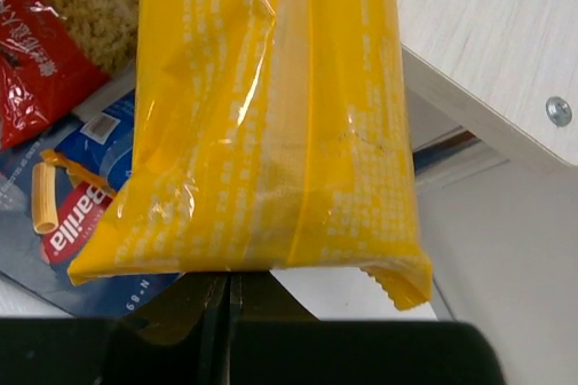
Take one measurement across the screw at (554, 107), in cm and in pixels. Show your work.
Physical span ~ 1.2 cm
Edge pixels: (547, 100), (569, 122)
Apparent span = sqrt((569 - 547)**2 + (122 - 100)**2) = 31 px
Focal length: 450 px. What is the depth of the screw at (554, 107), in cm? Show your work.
Distance from the camera = focal length * physical span / apparent span = 450 * 1.2 / 31 = 17.4 cm
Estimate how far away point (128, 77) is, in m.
0.395
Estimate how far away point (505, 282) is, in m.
0.474
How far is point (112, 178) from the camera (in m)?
0.314
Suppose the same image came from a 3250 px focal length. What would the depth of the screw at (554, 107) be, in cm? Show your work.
Distance from the camera = focal length * physical span / apparent span = 3250 * 1.2 / 31 = 125.8 cm
